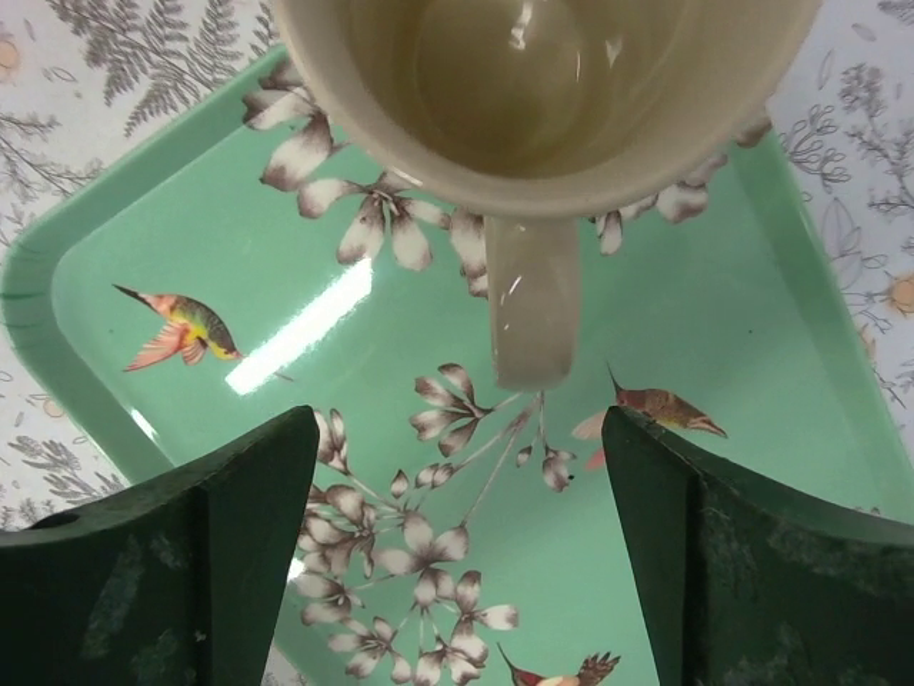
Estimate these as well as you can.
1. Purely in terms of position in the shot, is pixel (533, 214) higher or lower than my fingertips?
higher
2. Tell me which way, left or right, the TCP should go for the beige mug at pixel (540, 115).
right
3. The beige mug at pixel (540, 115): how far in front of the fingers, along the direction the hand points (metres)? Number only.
0.127
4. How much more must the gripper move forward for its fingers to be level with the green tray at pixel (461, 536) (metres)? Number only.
0.027
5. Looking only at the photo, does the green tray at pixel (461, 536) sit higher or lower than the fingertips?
lower
